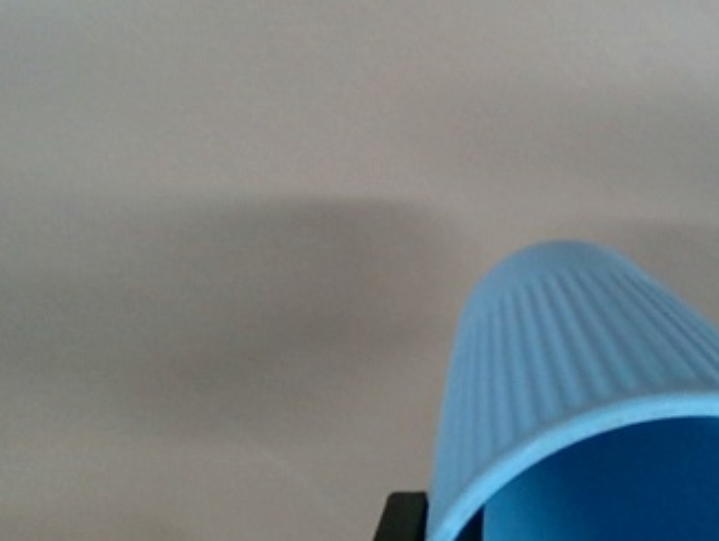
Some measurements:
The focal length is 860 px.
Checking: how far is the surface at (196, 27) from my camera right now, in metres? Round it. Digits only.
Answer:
0.28
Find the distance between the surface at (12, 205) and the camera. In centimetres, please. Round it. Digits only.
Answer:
29
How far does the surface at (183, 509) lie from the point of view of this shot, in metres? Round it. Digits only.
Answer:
0.33
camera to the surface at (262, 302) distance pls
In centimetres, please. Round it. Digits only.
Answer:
30
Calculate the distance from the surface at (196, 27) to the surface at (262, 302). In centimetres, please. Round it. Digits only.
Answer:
9
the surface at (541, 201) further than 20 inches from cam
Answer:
no
